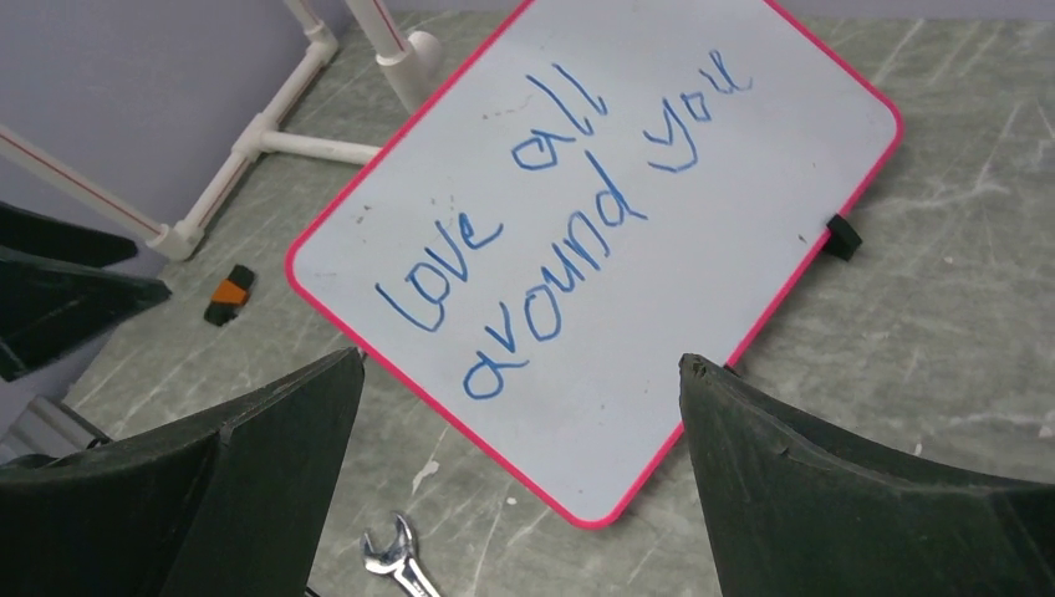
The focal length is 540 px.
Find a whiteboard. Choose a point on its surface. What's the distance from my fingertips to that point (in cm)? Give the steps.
Where the fingertips would meet: pixel (516, 364), depth ≈ 14.9 cm
Whiteboard: pixel (572, 236), depth ≈ 39.9 cm
Forward = object depth - fingertip depth = 39.9 - 14.9 = 25.0 cm
Right of the fingertips ≈ 3.2 cm
Down from the fingertips ≈ -6.2 cm
Straight-line distance = √(forward² + right² + down²) = √(25.0² + 3.2² + (-6.2)²) = 26.0 cm
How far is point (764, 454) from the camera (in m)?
0.094
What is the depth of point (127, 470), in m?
0.066
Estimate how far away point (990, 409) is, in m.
0.359
